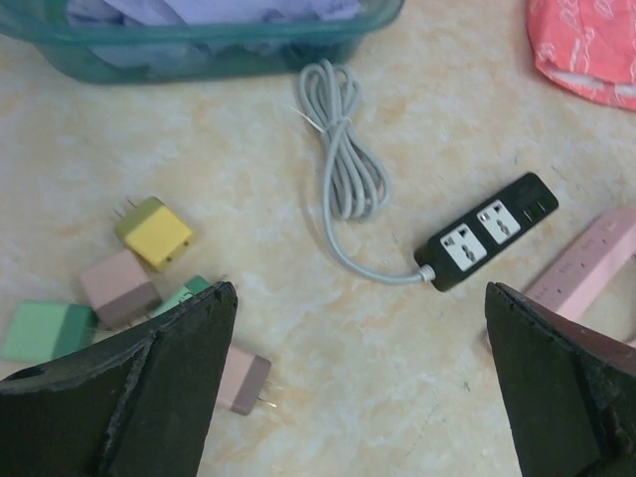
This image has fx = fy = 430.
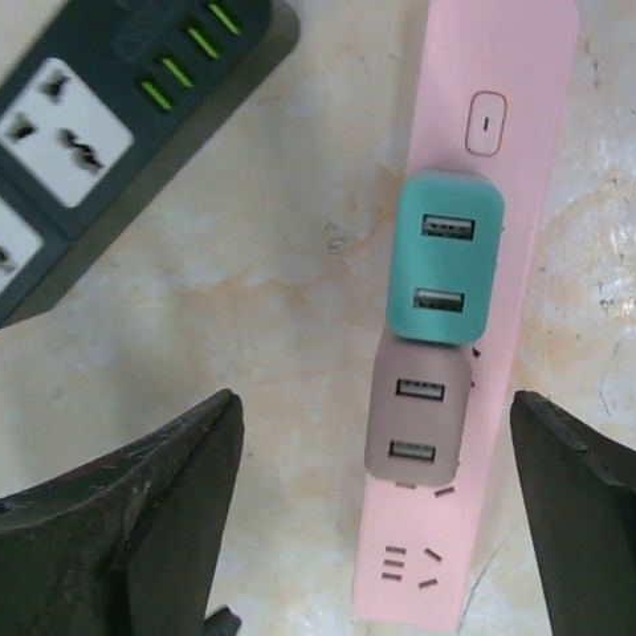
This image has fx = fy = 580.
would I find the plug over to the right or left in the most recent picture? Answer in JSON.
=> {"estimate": "right"}
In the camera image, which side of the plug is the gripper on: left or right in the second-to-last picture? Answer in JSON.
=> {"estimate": "left"}
